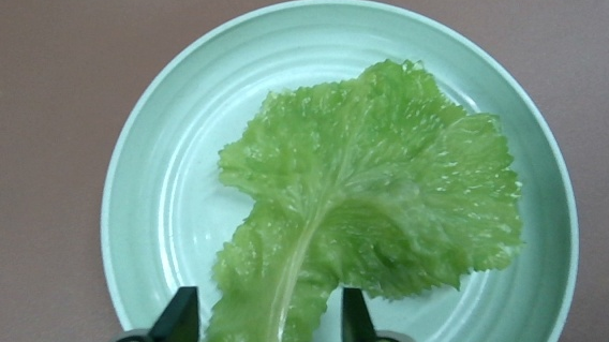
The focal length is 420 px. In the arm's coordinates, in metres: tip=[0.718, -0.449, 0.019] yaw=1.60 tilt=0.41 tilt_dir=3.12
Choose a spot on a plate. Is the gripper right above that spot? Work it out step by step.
Plate: pixel (168, 214)
Where the gripper would land: (268, 323)
Gap right in the image ≈ -0.046 m
Gap up in the image ≈ 0.046 m
Image right, in the arm's axes = (cos(yaw), sin(yaw)) = (cos(1.60), sin(1.60)) = (-0.029, 1.000)
Image up, in the arm's axes = (-sin(yaw), cos(yaw)) = (-1.000, -0.029)
Move = gap right * image right + gap up * image up = -0.046 * (-0.029, 1.000) + 0.046 * (-1.000, -0.029) = (-0.045, -0.047) m
New position = tip + move = (0.718, -0.449) + (-0.045, -0.047) = (0.673, -0.496) m
Distance to move = sqrt((-0.045)^2 + (-0.047)^2) = 0.065 m
Lined up (within 0.02 m)? 0.065 >= 0.02, so no
